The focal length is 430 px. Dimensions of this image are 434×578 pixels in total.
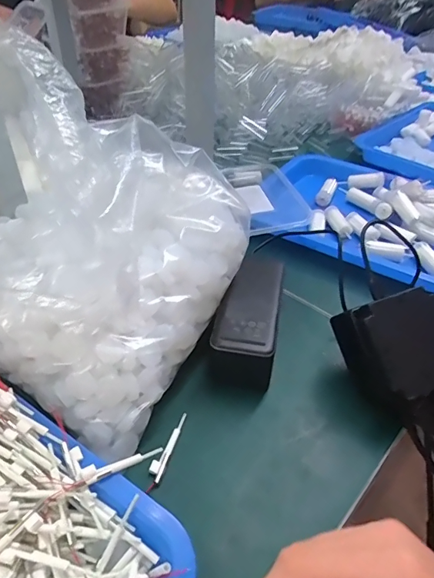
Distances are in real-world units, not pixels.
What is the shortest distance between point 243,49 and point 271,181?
0.46m

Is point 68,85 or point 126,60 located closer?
point 68,85

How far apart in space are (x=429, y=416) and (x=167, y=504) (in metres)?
0.21

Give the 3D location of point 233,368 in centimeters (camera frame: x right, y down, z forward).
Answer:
(1.5, 7.0, 37.9)

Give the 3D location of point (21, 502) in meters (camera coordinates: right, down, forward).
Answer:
(-0.117, 0.128, 0.258)

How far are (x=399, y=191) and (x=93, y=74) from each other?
63.3 cm

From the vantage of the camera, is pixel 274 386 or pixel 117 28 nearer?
pixel 274 386

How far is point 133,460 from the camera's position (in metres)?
0.29

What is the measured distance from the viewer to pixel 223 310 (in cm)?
38.2

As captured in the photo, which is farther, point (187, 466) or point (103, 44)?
point (103, 44)

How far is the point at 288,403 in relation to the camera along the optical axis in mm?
369

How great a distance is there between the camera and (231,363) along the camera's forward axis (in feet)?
1.25

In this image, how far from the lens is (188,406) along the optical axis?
1.168 feet

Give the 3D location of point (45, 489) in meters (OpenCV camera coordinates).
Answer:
(-0.105, 0.124, 0.265)

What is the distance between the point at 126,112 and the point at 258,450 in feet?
2.29

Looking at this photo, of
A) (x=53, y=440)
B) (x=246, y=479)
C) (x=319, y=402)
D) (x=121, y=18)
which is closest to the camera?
(x=53, y=440)

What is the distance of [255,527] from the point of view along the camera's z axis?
0.973 feet

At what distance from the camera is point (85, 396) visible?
305 mm

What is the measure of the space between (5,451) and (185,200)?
239 millimetres

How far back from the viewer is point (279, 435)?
342 mm

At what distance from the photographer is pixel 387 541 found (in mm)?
178

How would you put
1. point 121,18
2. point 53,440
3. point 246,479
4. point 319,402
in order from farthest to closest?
point 121,18 → point 319,402 → point 246,479 → point 53,440

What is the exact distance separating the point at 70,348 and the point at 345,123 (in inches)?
27.46
